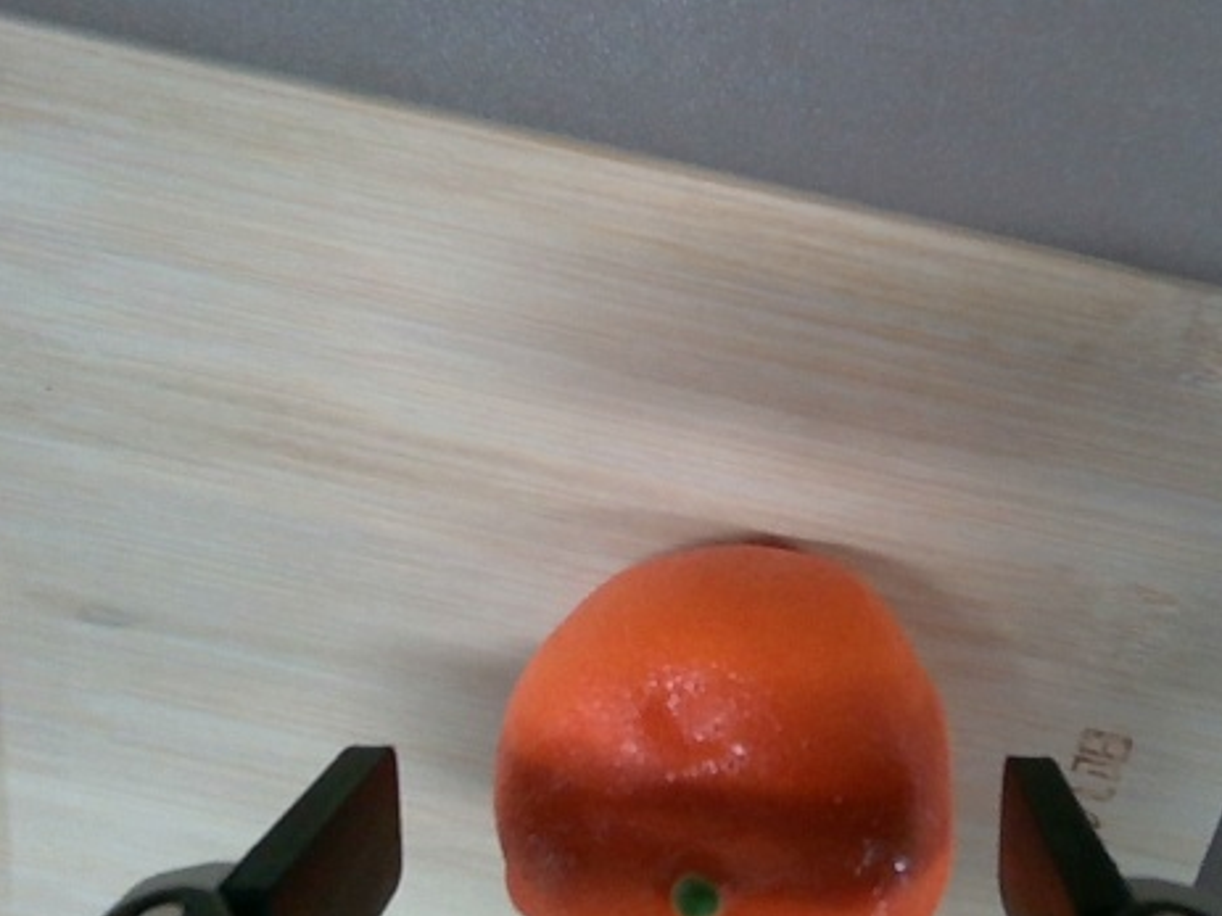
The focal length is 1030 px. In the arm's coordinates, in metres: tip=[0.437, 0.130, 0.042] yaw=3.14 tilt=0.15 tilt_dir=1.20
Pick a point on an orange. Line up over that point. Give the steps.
Orange: at (724, 777)
Where the gripper would land: (701, 812)
Error right in the picture: about 0.006 m
Error up in the picture: about 0.017 m
Picture right, in the arm's axes = (cos(yaw), sin(yaw)) = (cos(3.14), sin(3.14)) = (-1.000, 0.002)
Picture up, in the arm's axes = (-sin(yaw), cos(yaw)) = (-0.002, -1.000)
Move = error right * picture right + error up * picture up = 0.006 * (-1.000, 0.002) + 0.017 * (-0.002, -1.000) = (-0.006, -0.017) m
Target = tip + move = (0.437, 0.130) + (-0.006, -0.017) = (0.431, 0.113) m
Length of the move = sqrt((-0.006)^2 + (-0.017)^2) = 0.018 m
Already lined up (within 0.02 m)? 0.018 < 0.02, so yes
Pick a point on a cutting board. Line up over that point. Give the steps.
Cutting board: at (315, 381)
Where the gripper would land: (701, 812)
Error right in the picture: about -0.071 m
Error up in the picture: about 0.066 m
Picture right, in the arm's axes = (cos(yaw), sin(yaw)) = (cos(3.14), sin(3.14)) = (-1.000, 0.002)
Picture up, in the arm's axes = (-sin(yaw), cos(yaw)) = (-0.002, -1.000)
Move = error right * picture right + error up * picture up = -0.071 * (-1.000, 0.002) + 0.066 * (-0.002, -1.000) = (0.071, -0.066) m
Target = tip + move = (0.437, 0.130) + (0.071, -0.066) = (0.508, 0.064) m
Length of the move = sqrt(0.071^2 + (-0.066)^2) = 0.097 m
Already lined up (within 0.02 m)? 0.097 >= 0.02, so no
